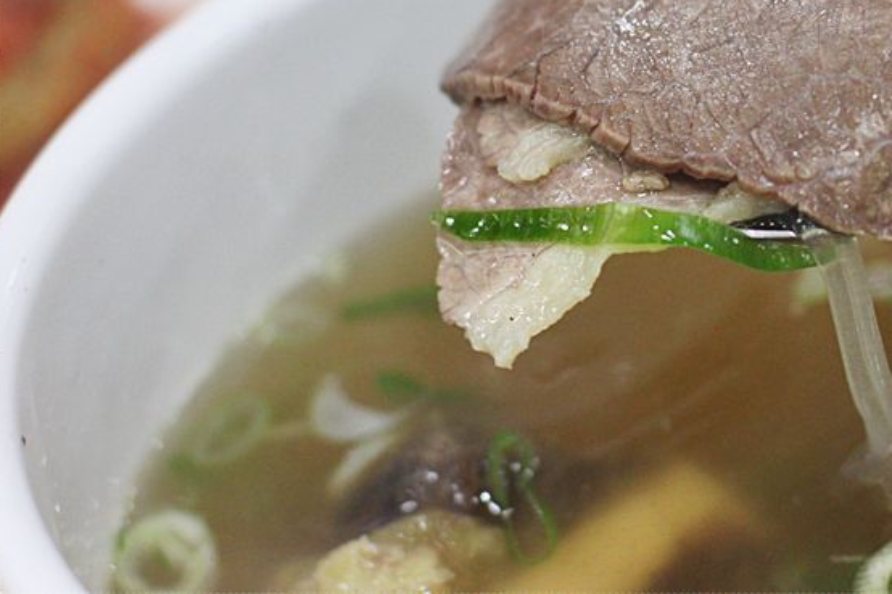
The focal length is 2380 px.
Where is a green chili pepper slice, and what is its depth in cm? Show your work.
Pixel: (625, 231)
Edges: (435, 214), (809, 250)
Span in the image = sqrt((809 - 435)^2 + (250 - 214)^2) = 376 px
Physical span: about 3.6 cm
Depth = focal length * physical span / span in the image = 2380 * 3.6 / 376 = 22.8 cm
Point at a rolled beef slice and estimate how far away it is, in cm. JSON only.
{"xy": [768, 110], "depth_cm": 22.7}
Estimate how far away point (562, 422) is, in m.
0.270
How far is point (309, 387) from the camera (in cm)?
27.4
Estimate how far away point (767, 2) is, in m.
0.233
